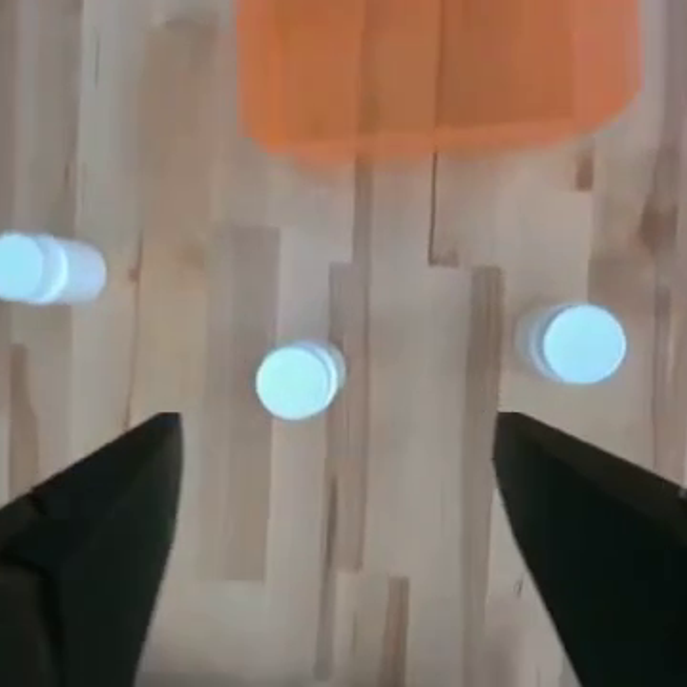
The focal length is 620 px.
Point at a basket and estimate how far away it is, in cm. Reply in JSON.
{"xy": [437, 71], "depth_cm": 35.3}
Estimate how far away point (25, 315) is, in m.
0.405
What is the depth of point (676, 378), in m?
0.337
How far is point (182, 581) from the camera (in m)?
0.393
